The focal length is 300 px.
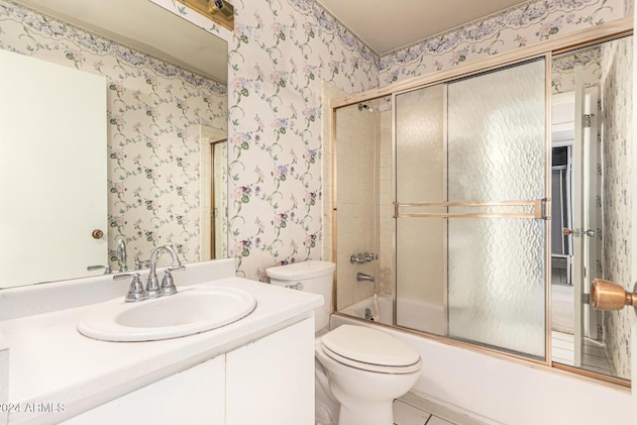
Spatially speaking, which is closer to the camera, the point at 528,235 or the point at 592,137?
the point at 528,235

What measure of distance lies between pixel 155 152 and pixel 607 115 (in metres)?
2.33

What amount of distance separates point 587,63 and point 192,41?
2203 millimetres

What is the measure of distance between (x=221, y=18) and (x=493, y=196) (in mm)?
1562

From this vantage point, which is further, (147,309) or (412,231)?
(412,231)

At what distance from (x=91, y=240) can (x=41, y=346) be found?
0.42 metres

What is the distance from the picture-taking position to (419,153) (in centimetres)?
185

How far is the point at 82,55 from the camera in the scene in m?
0.97

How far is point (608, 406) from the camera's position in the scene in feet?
3.93

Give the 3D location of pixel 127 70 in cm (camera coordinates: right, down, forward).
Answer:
(-68, -51, 107)

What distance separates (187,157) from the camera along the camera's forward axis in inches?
48.8

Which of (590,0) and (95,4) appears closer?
(95,4)

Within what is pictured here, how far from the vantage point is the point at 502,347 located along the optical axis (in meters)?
1.49

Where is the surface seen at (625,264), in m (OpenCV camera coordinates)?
(1.38, 0.24, 1.36)

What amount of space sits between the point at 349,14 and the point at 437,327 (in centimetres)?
208

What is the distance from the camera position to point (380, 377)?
1.18 m

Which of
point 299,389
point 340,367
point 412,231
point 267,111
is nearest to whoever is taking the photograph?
point 299,389

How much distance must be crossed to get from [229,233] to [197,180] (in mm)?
290

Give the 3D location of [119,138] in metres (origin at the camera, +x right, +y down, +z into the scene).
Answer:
(-0.69, -0.26, 1.04)

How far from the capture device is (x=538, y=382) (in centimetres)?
133

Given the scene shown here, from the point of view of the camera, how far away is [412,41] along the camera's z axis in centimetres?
237

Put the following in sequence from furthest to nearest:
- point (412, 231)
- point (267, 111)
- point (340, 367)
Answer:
point (412, 231)
point (267, 111)
point (340, 367)

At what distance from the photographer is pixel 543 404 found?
52.1 inches
